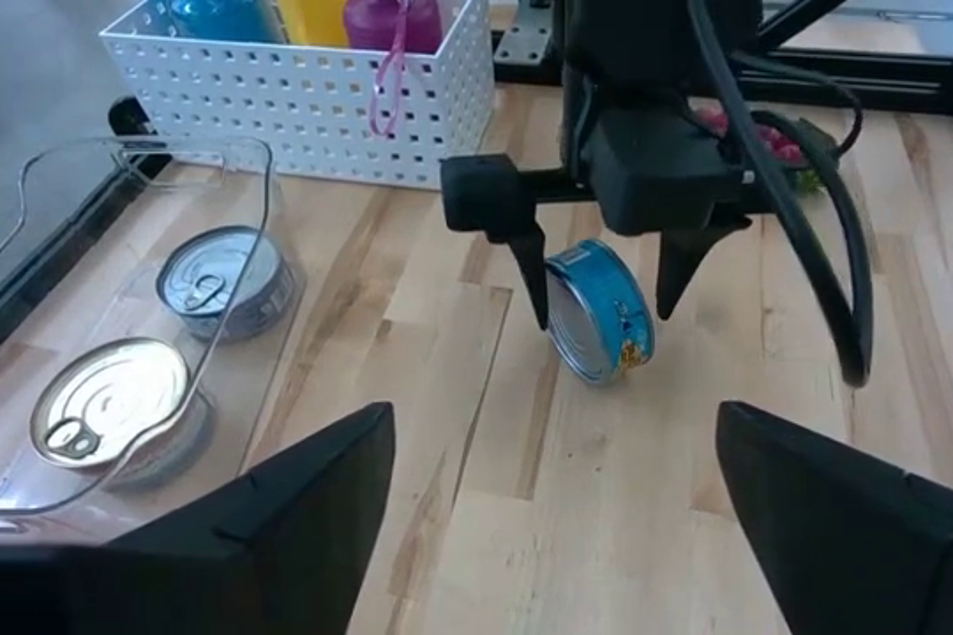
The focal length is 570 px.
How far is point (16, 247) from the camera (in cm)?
45.2
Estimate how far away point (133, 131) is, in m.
0.534
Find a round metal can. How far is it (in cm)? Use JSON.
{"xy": [602, 332], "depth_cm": 31.6}
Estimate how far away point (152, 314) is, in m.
0.424
